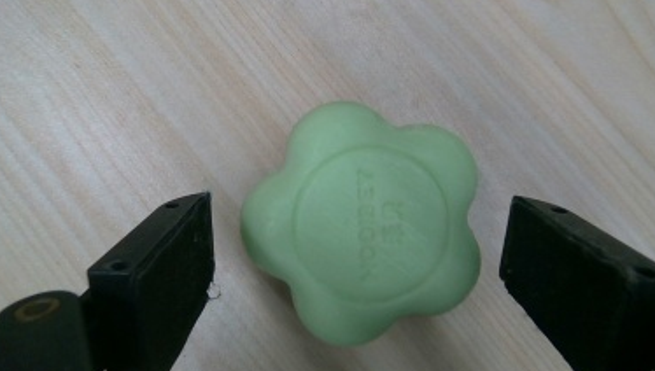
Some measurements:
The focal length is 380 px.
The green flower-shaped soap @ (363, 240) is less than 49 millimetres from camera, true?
No
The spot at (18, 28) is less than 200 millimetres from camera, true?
Yes
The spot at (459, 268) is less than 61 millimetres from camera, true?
No
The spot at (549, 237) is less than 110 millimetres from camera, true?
Yes
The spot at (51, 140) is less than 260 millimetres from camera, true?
Yes
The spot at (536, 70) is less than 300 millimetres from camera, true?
Yes
